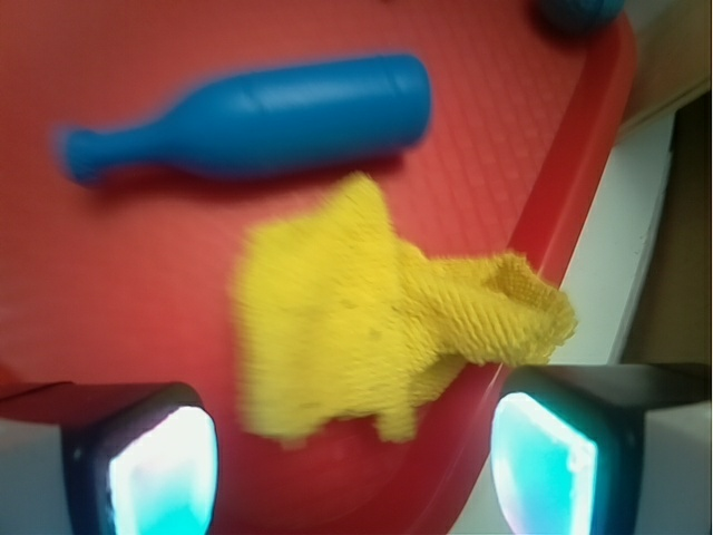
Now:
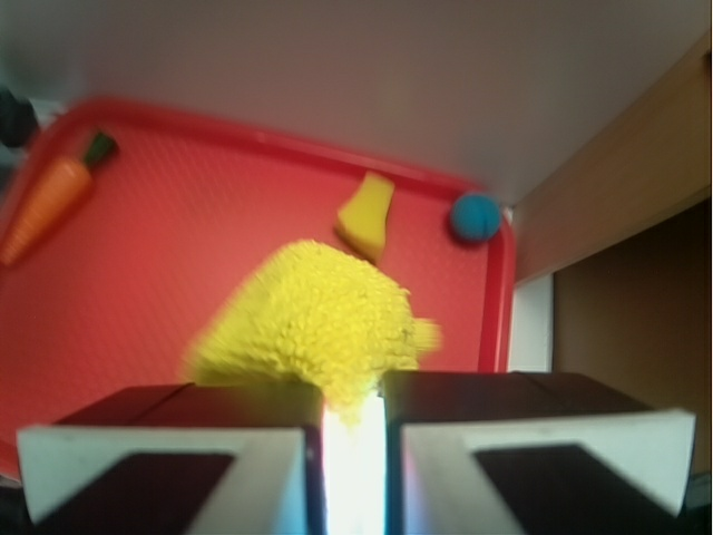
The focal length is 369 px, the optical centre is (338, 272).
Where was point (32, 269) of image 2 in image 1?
out of view
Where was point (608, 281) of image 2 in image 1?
out of view
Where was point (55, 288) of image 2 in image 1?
out of view
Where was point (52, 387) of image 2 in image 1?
out of view
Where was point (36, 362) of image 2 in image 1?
out of view
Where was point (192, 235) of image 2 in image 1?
out of view
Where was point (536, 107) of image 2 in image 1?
out of view
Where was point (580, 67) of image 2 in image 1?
out of view
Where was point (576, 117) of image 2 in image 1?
out of view
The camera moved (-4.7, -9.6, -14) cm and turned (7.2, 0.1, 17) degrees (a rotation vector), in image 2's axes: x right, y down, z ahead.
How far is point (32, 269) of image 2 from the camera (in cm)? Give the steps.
Same point in image 1: out of view, so can't triangulate
Depth: about 28.1 cm
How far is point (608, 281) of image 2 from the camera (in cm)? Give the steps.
Same point in image 1: out of view, so can't triangulate
Depth: about 25.0 cm
